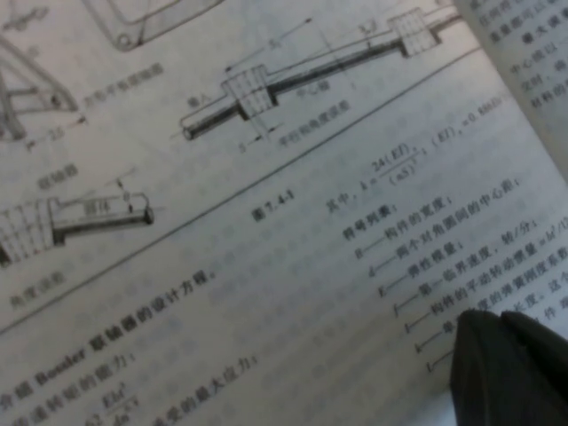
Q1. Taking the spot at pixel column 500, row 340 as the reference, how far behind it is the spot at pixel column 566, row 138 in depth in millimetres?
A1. about 40 millimetres

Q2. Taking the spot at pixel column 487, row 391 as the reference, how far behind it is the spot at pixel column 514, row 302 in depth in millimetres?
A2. about 47 millimetres

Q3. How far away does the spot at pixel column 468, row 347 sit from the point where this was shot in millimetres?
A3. about 103 millimetres

